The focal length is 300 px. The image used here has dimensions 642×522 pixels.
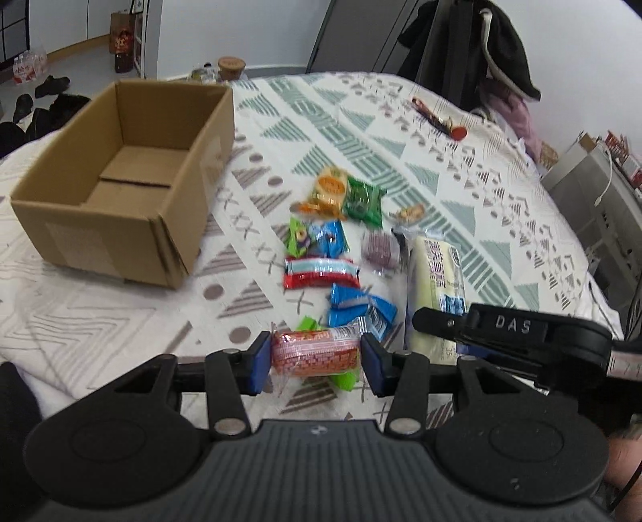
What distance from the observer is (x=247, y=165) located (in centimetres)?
33.5

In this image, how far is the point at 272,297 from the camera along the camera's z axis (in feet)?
0.829

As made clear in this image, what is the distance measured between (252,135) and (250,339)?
10.86 inches

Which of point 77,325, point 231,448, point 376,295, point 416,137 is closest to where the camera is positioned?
point 231,448

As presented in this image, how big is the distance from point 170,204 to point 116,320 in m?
0.114

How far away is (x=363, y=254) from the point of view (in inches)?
11.78

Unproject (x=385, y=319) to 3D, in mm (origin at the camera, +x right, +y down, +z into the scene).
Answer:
(58, 44, 246)

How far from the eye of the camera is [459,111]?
60.7 cm

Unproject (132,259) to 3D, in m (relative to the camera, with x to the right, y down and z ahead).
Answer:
(-0.133, -0.005, 0.184)

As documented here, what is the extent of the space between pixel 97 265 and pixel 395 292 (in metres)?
0.270

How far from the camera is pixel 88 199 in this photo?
25.2 cm

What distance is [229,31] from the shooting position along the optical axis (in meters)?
1.030

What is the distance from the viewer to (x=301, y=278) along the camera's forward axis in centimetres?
26.3

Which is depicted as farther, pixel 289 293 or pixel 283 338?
pixel 289 293

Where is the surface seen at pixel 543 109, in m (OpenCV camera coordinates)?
(0.825, -0.577, 0.736)

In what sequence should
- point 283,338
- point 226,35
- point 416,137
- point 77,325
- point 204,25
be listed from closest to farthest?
1. point 283,338
2. point 77,325
3. point 416,137
4. point 204,25
5. point 226,35

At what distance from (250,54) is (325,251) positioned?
1476 mm

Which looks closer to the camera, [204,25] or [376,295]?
[376,295]

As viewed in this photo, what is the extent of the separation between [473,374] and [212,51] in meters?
1.554

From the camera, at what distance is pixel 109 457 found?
4.1cm

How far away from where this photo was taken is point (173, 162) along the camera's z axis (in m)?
0.307

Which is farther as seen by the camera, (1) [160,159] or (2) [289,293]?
(1) [160,159]

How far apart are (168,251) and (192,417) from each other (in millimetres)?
114
